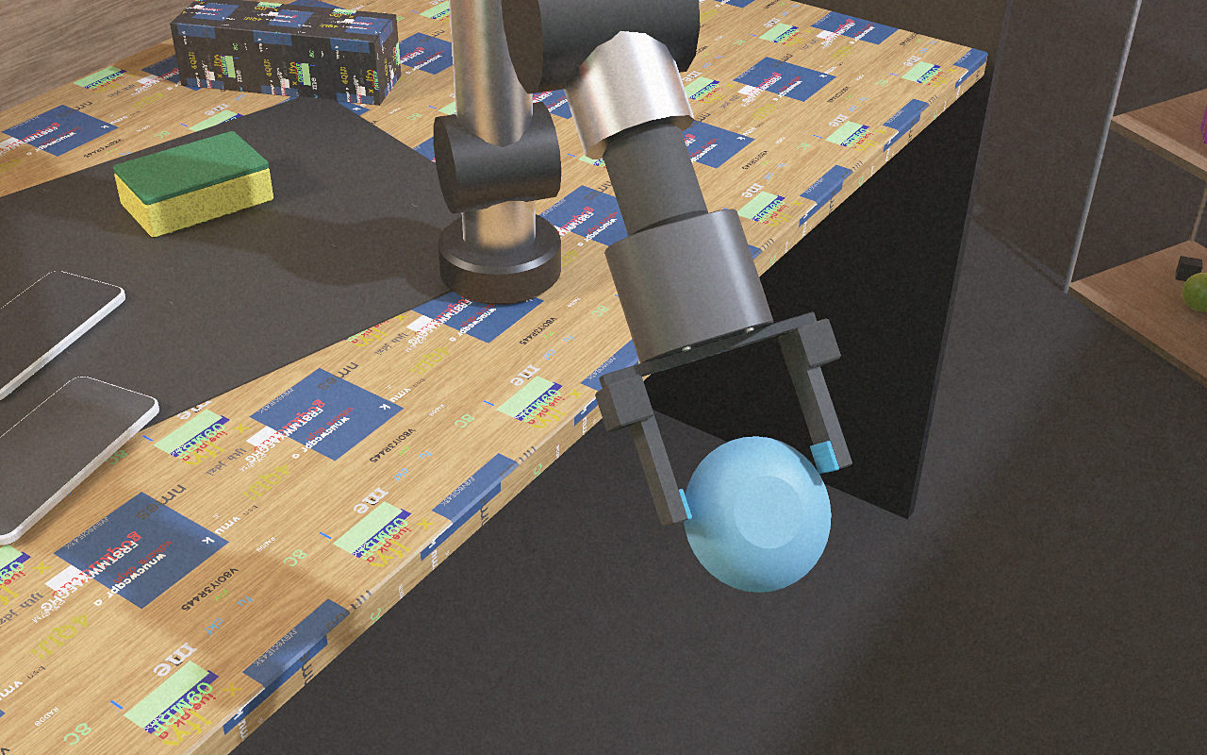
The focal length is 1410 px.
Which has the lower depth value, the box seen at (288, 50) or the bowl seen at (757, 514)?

bowl

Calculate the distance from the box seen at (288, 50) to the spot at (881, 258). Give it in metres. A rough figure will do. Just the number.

0.76

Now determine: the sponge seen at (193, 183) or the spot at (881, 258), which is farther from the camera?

spot at (881, 258)

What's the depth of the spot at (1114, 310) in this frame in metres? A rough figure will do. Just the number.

2.30

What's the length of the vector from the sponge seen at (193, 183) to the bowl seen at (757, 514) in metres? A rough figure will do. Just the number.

0.70

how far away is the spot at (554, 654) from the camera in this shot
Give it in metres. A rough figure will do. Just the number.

1.73

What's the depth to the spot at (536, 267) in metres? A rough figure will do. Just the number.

1.11

